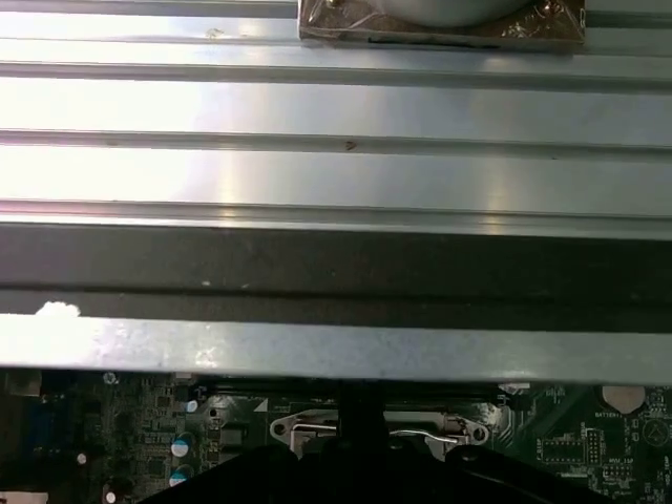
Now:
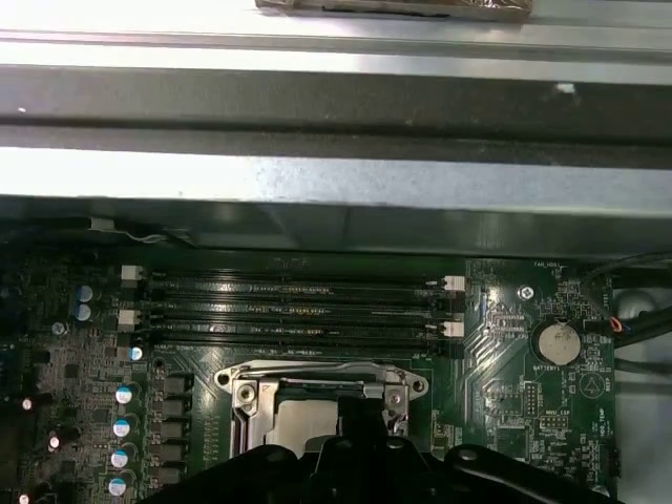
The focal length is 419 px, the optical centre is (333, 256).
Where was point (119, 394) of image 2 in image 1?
[174, 447]
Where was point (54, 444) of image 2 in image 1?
[110, 500]
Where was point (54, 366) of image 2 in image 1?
[105, 416]
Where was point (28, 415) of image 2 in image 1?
[82, 469]
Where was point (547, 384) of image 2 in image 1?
[610, 432]
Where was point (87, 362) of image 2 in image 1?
[139, 412]
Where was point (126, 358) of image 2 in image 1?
[180, 409]
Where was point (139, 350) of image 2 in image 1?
[194, 402]
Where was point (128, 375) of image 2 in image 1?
[181, 425]
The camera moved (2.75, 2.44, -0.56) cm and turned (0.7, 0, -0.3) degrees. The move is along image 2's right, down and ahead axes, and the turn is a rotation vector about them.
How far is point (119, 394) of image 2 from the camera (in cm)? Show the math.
In image 1: (174, 447)
Lens distortion: small
With the camera's turn undone = (174, 447) rotated by (-0.7, 0, 0.3) degrees = (172, 452)
Shift in y = 452 - 394 = 58 px
Pixels from centre = 452 - 256 = 196 px
Depth = (focal length * move down - pixels from centre * move ahead) / shift = (419 * 2.44 - 196 * (-0.56)) / 58 = (1022.36 - (-109.76)) / 58 = 1132.12 / 58 = 19.5 cm
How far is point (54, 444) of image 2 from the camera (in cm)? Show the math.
In image 1: (110, 500)
Lens distortion: small
With the camera's turn undone = (110, 500) rotated by (-0.7, 0, 0.3) degrees = (107, 506)
Shift in y = 506 - 444 = 62 px
Pixels from centre = 506 - 256 = 250 px
Depth = (focal length * move down - pixels from centre * move ahead) / shift = (419 * 2.44 - 250 * (-0.56)) / 62 = (1022.36 - (-140)) / 62 = 1162.36 / 62 = 18.7 cm
